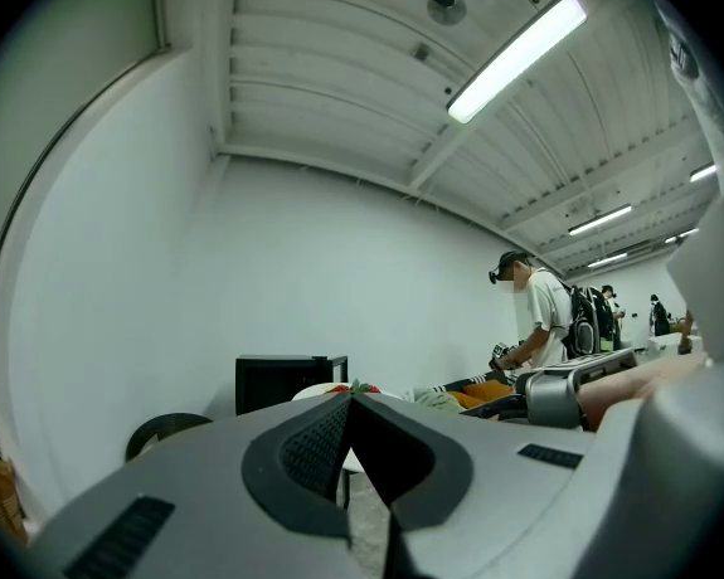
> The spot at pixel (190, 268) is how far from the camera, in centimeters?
approx. 104.2 cm
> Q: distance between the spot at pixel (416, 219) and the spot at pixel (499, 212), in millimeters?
approx. 1614 mm
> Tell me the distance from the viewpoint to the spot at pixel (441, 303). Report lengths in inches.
approx. 75.9 in
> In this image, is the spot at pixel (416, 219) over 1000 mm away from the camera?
yes
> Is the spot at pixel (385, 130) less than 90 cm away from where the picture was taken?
no
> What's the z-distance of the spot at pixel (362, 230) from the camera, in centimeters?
approx. 171.5 cm
